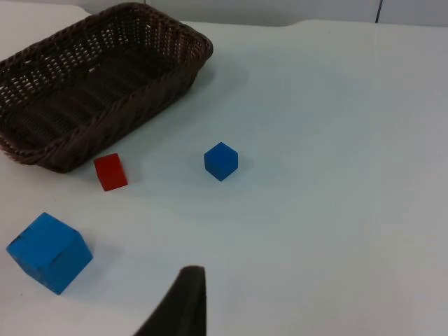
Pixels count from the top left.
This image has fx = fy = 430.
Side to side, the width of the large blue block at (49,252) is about 67 millimeters.
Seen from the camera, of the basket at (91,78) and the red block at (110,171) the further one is the basket.
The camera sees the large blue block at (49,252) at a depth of 396 millimeters.
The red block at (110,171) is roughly 30 millimeters across.
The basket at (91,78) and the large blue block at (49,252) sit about 325 millimeters from each other.
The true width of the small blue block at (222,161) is 41 millimeters.
